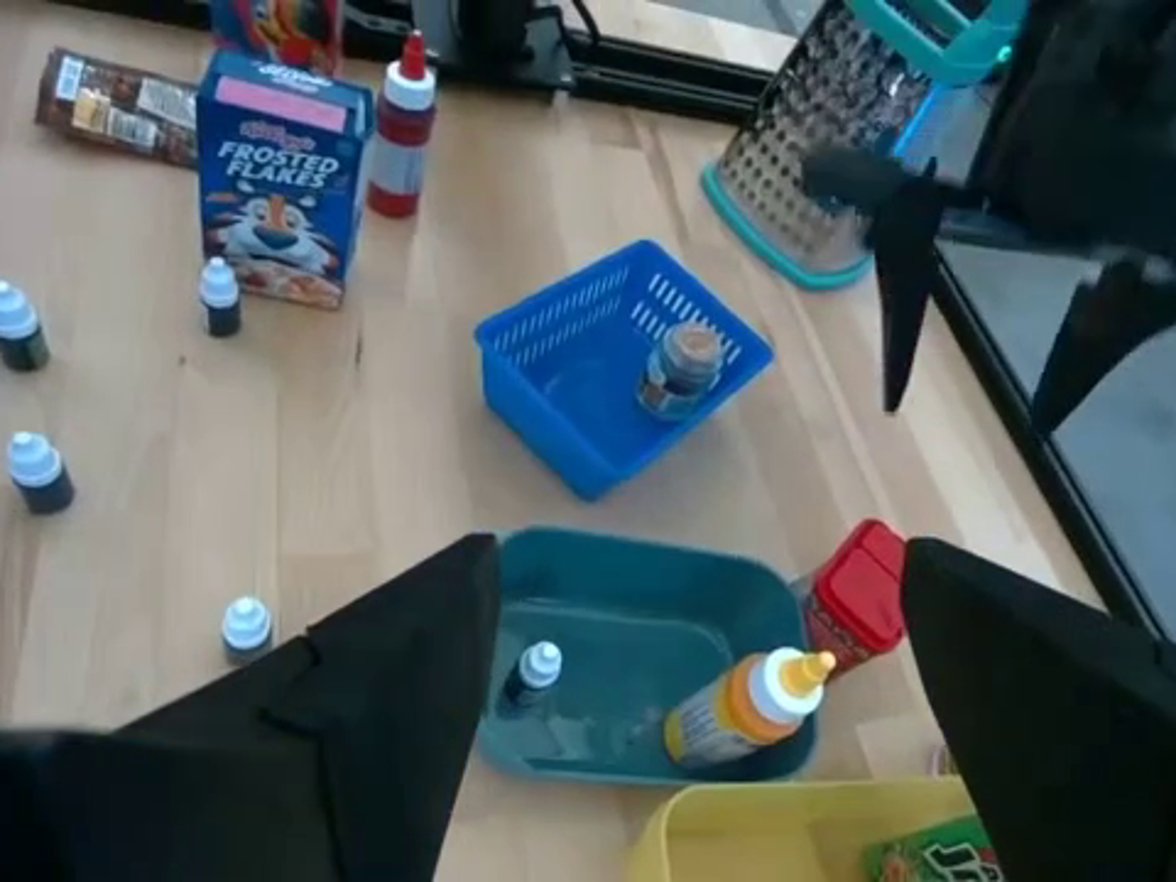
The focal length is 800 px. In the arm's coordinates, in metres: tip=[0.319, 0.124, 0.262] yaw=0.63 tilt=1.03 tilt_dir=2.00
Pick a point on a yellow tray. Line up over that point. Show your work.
Yellow tray: pixel (733, 831)
Spot straight below the gripper: (447, 878)
Gap right in the picture ~ 0.128 m
Gap up in the picture ~ 0.025 m
Picture right, in the arm's axes = (cos(yaw), sin(yaw)) = (cos(0.63), sin(0.63)) = (0.808, 0.589)
Picture up, in the arm's axes = (-sin(yaw), cos(yaw)) = (-0.589, 0.808)
Move = gap right * picture right + gap up * picture up = 0.128 * (0.808, 0.589) + 0.025 * (-0.589, 0.808) = (0.089, 0.096) m
New position = tip + move = (0.319, 0.124) + (0.089, 0.096) = (0.408, 0.220) m
Distance to move = sqrt(0.089**2 + 0.096**2) = 0.131 m
Lined up before the move (within 0.02 m)? 0.131 >= 0.02, so no
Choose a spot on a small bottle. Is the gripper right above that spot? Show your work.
Small bottle: pixel (11, 314)
Spot straight below the gripper: (447, 878)
Gap right in the picture ~ -0.230 m
Gap up in the picture ~ 0.206 m
Picture right, in the arm's axes = (cos(yaw), sin(yaw)) = (cos(0.63), sin(0.63)) = (0.808, 0.589)
Picture up, in the arm's axes = (-sin(yaw), cos(yaw)) = (-0.589, 0.808)
Move = gap right * picture right + gap up * picture up = -0.230 * (0.808, 0.589) + 0.206 * (-0.589, 0.808) = (-0.307, 0.031) m
New position = tip + move = (0.319, 0.124) + (-0.307, 0.031) = (0.012, 0.155) m
Distance to move = sqrt((-0.307)**2 + 0.031**2) = 0.309 m
Lined up (within 0.02 m)? 0.309 >= 0.02, so no
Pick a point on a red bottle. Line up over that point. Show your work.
Red bottle: pixel (407, 111)
Spot straight below the gripper: (447, 878)
Gap right in the picture ~ -0.088 m
Gap up in the picture ~ 0.377 m
Picture right, in the arm's axes = (cos(yaw), sin(yaw)) = (cos(0.63), sin(0.63)) = (0.808, 0.589)
Picture up, in the arm's axes = (-sin(yaw), cos(yaw)) = (-0.589, 0.808)
Move = gap right * picture right + gap up * picture up = -0.088 * (0.808, 0.589) + 0.377 * (-0.589, 0.808) = (-0.293, 0.253) m
New position = tip + move = (0.319, 0.124) + (-0.293, 0.253) = (0.026, 0.377) m
Distance to move = sqrt((-0.293)**2 + 0.253**2) = 0.387 m
Lined up before the move (within 0.02 m)? 0.387 >= 0.02, so no
